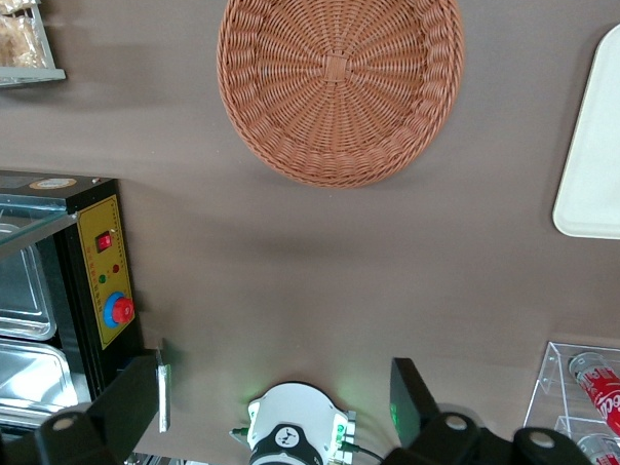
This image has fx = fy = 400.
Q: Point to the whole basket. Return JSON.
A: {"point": [339, 81]}
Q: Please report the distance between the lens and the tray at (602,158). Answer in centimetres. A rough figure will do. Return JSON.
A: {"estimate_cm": 51}
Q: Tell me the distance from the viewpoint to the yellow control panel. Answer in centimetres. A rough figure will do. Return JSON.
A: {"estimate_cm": 62}
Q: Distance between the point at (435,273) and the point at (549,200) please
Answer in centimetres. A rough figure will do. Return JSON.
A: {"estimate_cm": 18}
